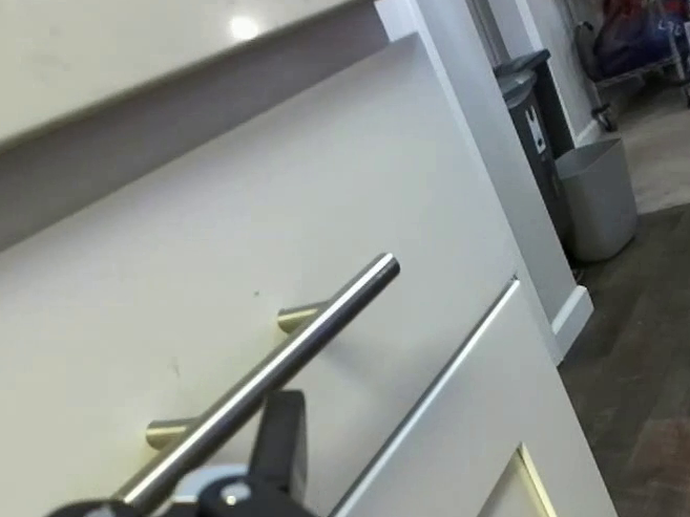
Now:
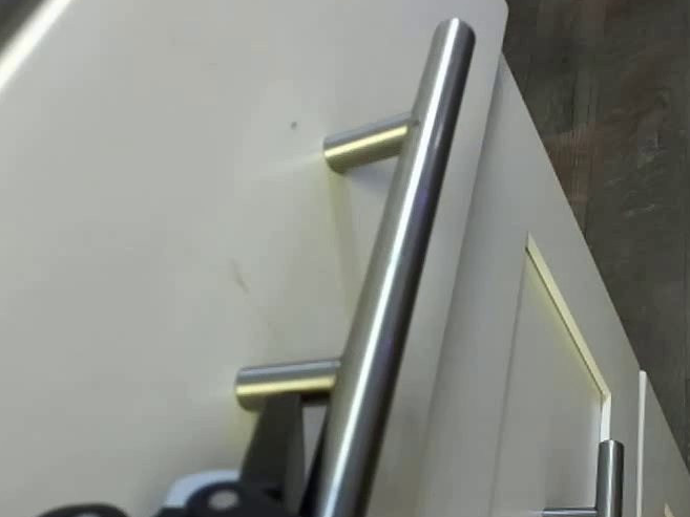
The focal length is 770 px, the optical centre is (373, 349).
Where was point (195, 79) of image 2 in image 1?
[225, 255]
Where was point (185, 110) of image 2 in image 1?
[210, 271]
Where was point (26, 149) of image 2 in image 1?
[95, 265]
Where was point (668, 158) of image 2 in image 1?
out of view
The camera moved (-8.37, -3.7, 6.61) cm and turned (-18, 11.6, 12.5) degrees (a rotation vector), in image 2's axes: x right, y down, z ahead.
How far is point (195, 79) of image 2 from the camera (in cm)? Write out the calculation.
Same point in image 1: (225, 255)
Lens distortion: small
Without the rotation = (225, 255) rotated by (18, -11.6, -12.5) degrees = (-17, 36)
Parallax in x = -17 - 195 = -212 px
Pixels from centre = -17 - 373 = -390 px
Depth = (focal length * move right - pixels from centre * move ahead) / parallax = (770 * (-8.37) - (-390) * 6.61) / (-212) = (-6444.9 - (-2577.9)) / (-212) = -3867 / (-212) = 18.2 cm
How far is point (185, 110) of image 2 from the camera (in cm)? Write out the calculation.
Same point in image 1: (210, 271)
Lens distortion: small
Without the rotation = (210, 271) rotated by (18, -11.6, -12.5) degrees = (-29, 59)
Parallax in x = -29 - 185 = -214 px
Pixels from centre = -29 - 373 = -402 px
Depth = (focal length * move right - pixels from centre * move ahead) / parallax = (770 * (-8.37) - (-402) * 6.61) / (-214) = (-6444.9 - (-2657.22)) / (-214) = -3787.68 / (-214) = 17.7 cm
